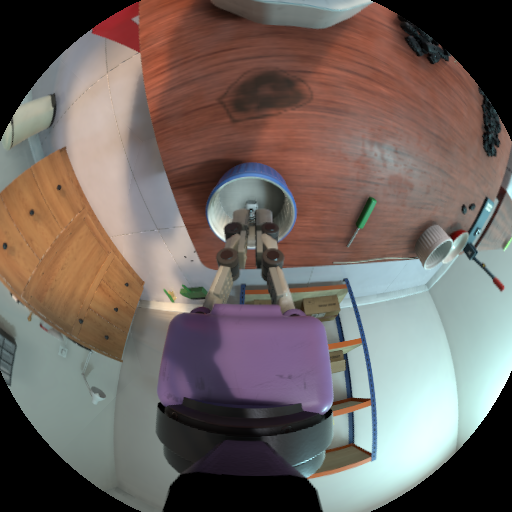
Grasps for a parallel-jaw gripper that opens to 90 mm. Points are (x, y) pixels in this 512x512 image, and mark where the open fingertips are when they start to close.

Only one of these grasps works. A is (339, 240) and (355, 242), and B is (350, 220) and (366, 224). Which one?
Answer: B

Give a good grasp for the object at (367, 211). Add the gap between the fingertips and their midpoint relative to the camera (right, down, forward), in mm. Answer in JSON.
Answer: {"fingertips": [[350, 218], [370, 221]], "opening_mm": 39, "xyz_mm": [151, -52, 207]}

